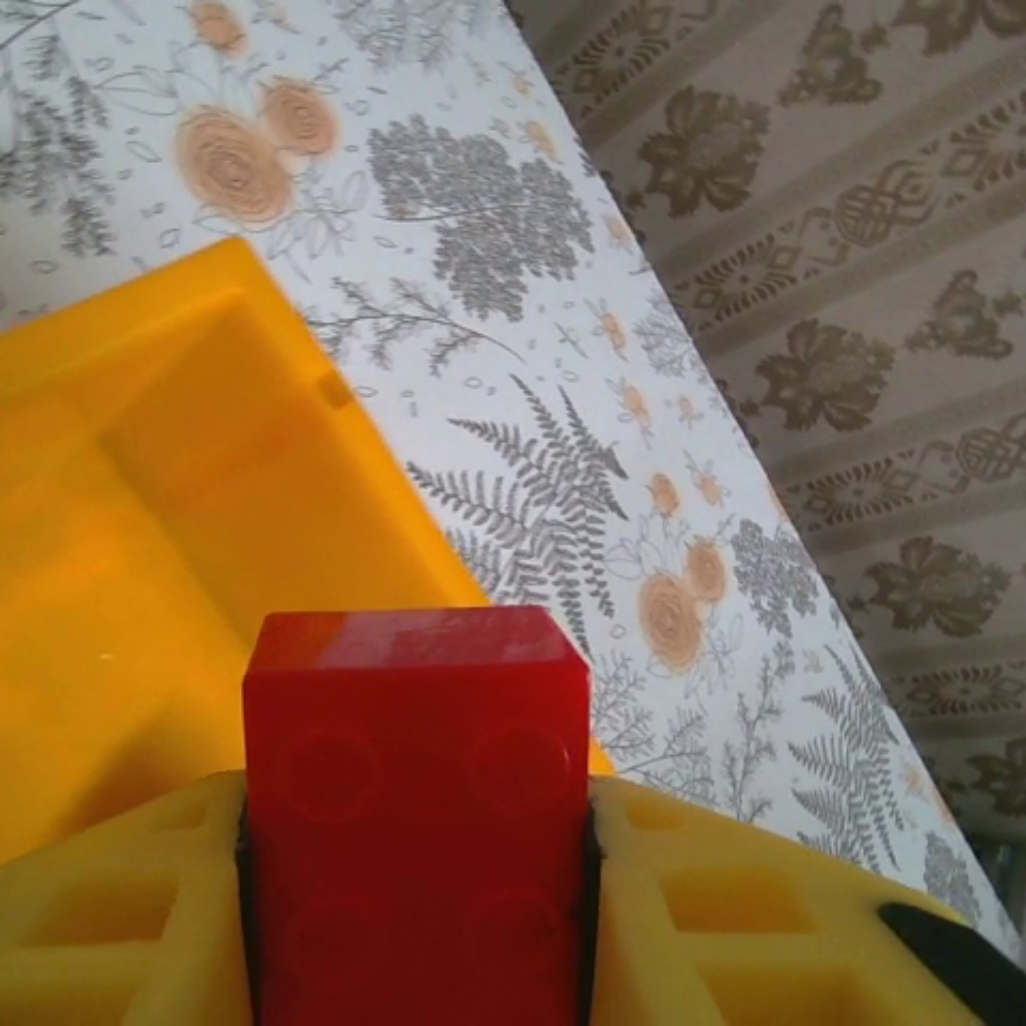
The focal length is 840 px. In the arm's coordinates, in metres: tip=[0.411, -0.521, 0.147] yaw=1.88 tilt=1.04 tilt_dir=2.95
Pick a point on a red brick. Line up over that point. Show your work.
Red brick: pixel (413, 772)
Going straight down, the gripper lands at: (416, 819)
Offset right in the image ~ -0.015 m
Offset up in the image ~ 0.003 m
Image right, in the arm's axes = (cos(yaw), sin(yaw)) = (cos(1.88), sin(1.88)) = (-0.304, 0.953)
Image up, in the arm's axes = (-sin(yaw), cos(yaw)) = (-0.953, -0.304)
Move = offset right * image right + offset up * image up = -0.015 * (-0.304, 0.953) + 0.003 * (-0.953, -0.304) = (0.002, -0.015) m
New position = tip + move = (0.411, -0.521) + (0.002, -0.015) = (0.413, -0.536) m
Length of the move = sqrt(0.002**2 + (-0.015)**2) = 0.015 m
Lined up before the move (within 0.02 m)? 0.015 < 0.02, so yes
